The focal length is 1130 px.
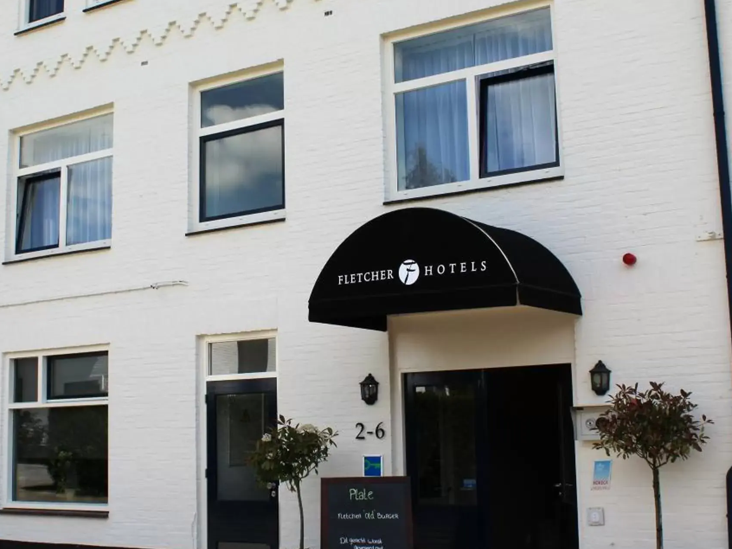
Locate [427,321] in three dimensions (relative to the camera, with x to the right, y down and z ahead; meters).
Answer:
(0.59, 0.45, 10.94)

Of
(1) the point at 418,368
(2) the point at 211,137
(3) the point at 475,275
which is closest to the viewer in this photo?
(3) the point at 475,275

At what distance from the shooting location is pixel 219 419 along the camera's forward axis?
487 inches

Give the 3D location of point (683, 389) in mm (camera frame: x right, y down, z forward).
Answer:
(2627, 947, 9481)

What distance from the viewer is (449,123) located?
36.8ft

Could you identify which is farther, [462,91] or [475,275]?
[462,91]

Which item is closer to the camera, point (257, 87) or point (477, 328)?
point (477, 328)

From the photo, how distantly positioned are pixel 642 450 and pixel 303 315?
3907 mm

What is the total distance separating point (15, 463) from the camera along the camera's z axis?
14.2m

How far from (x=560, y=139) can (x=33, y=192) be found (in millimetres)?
7499

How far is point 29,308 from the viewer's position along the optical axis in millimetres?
13967

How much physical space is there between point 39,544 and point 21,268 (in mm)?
3416

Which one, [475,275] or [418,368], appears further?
[418,368]

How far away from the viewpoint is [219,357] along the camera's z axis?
12450mm

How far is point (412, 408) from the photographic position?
36.3ft

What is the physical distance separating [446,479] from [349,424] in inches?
44.8

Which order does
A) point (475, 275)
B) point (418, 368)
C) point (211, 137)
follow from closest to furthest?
point (475, 275), point (418, 368), point (211, 137)

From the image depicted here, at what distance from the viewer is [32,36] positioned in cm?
1457

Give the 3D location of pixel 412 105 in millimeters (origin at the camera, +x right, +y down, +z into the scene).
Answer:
(470, -1729, 11478)

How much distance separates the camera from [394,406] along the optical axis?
11042 mm

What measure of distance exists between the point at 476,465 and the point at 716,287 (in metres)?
2.78

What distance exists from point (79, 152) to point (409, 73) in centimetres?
489

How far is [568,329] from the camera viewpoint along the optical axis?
33.4 ft
